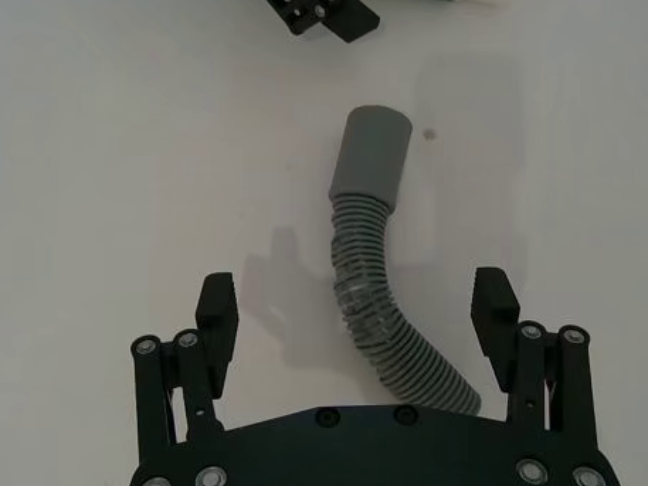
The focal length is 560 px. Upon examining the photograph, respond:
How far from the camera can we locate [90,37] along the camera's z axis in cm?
26.8

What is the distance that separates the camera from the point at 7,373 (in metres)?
0.222

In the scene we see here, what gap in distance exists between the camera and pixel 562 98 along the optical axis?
285 mm

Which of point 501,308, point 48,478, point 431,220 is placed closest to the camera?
point 501,308

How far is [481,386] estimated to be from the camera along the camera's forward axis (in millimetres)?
238

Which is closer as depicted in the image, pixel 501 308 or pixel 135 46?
pixel 501 308

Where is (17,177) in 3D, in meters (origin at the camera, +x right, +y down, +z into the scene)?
(-0.135, -0.029, 0.244)

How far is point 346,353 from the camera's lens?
0.780 feet

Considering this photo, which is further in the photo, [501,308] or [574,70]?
[574,70]

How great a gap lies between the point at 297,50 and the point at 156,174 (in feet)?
0.311

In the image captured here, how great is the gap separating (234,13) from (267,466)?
0.783 feet

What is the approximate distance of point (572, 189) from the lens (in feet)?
0.892

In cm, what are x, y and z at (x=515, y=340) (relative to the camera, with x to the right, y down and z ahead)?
(5.3, 2.7, 15.5)

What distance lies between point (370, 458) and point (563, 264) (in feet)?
0.611

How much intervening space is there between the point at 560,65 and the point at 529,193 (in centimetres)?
7.7

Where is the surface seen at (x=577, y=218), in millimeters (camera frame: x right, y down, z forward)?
(122, -12, 268)

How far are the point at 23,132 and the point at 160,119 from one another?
0.200 ft

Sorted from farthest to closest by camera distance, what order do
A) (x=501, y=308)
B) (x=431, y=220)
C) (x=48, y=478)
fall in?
(x=431, y=220) → (x=48, y=478) → (x=501, y=308)

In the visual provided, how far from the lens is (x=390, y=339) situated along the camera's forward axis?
22.1 cm

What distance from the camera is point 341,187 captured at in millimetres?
239

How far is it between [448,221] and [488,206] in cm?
2.2

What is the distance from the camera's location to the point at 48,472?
215 mm

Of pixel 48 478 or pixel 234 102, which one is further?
pixel 234 102
